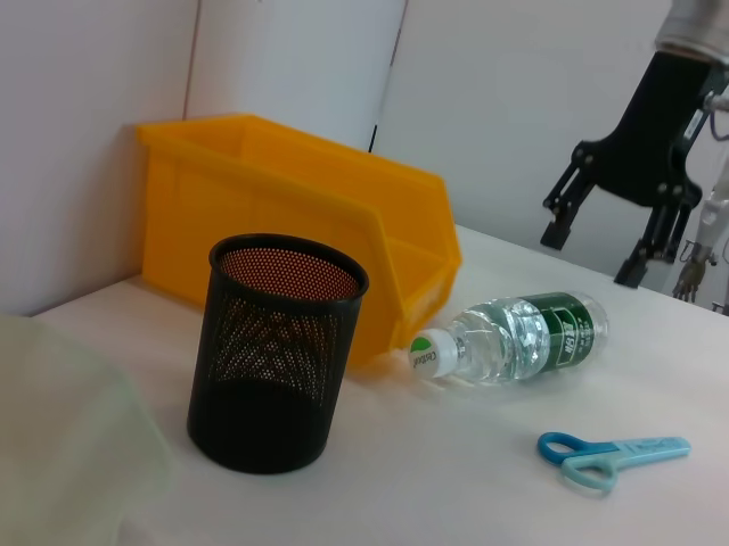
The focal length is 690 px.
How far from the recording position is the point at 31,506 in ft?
0.969

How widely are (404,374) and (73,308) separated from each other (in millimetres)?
230

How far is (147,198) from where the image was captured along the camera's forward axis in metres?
0.495

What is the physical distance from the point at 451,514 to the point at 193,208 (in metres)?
0.262

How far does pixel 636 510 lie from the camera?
406 millimetres

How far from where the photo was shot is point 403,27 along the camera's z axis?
857 mm

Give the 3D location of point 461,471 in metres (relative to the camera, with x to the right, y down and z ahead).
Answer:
(0.060, 0.113, 0.402)

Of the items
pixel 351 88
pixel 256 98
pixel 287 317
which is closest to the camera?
pixel 287 317

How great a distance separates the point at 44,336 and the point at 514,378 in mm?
310

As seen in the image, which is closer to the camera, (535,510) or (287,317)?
(287,317)

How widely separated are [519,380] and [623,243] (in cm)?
39.3

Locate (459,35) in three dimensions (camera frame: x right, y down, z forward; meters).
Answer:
(0.123, -0.288, 0.837)

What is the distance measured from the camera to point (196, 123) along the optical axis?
20.72 inches

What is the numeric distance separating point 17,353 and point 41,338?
12mm

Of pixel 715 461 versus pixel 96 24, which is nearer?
pixel 96 24

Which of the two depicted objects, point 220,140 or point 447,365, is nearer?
point 447,365

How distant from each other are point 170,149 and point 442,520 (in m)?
0.291

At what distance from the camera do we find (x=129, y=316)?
47.7 cm

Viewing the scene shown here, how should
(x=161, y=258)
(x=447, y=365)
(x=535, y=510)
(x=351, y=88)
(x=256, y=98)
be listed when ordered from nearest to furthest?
(x=535, y=510)
(x=447, y=365)
(x=161, y=258)
(x=256, y=98)
(x=351, y=88)

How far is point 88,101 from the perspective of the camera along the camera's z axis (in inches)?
17.13

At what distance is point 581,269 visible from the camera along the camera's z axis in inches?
31.85

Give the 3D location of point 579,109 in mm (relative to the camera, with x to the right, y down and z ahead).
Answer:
(258, -194, 813)

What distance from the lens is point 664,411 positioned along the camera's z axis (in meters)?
0.528
